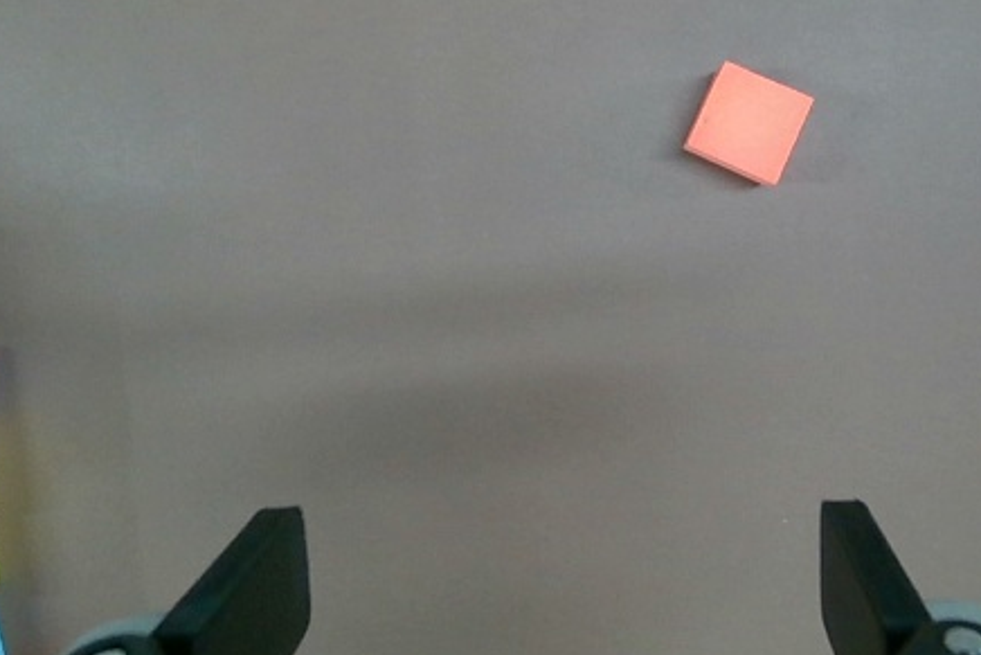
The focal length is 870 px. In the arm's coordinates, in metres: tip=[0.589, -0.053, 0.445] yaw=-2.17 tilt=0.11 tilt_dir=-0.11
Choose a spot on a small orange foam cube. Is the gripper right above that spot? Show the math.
Small orange foam cube: at (748, 120)
Going straight down, the gripper lands at: (635, 275)
Offset right in the picture ≈ 0.075 m
Offset up in the picture ≈ 0.103 m
Picture right, in the arm's axes = (cos(yaw), sin(yaw)) = (cos(-2.17), sin(-2.17)) = (-0.564, -0.826)
Picture up, in the arm's axes = (-sin(yaw), cos(yaw)) = (0.826, -0.564)
Move = offset right × picture right + offset up × picture up = 0.075 × (-0.564, -0.826) + 0.103 × (0.826, -0.564) = (0.043, -0.120) m
Goal = tip + move = (0.589, -0.053) + (0.043, -0.120) = (0.632, -0.173) m
Distance to move = √(0.043² + (-0.120)²) = 0.127 m
Lined up (within 0.02 m)? 0.127 ≥ 0.02, so no
